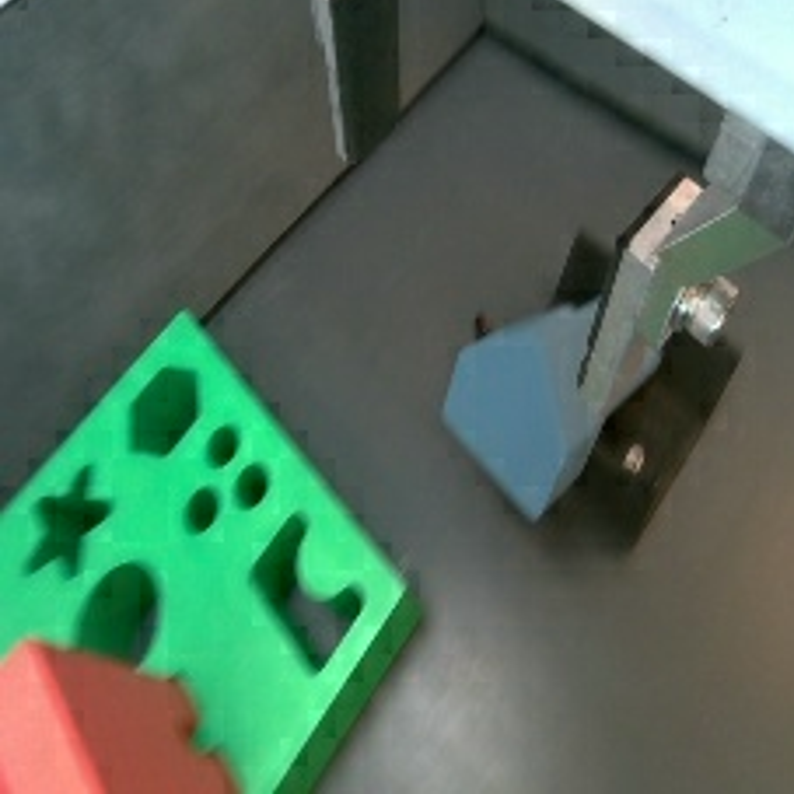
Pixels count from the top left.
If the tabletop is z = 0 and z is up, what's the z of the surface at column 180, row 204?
5.5 cm

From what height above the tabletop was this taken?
34.0 cm

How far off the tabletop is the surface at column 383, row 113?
22.9 cm

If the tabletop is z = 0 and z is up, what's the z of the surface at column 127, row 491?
4.9 cm

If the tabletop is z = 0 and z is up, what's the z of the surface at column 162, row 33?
11.7 cm

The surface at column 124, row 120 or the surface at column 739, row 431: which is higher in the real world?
the surface at column 124, row 120

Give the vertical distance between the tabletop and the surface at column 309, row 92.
5.0 cm

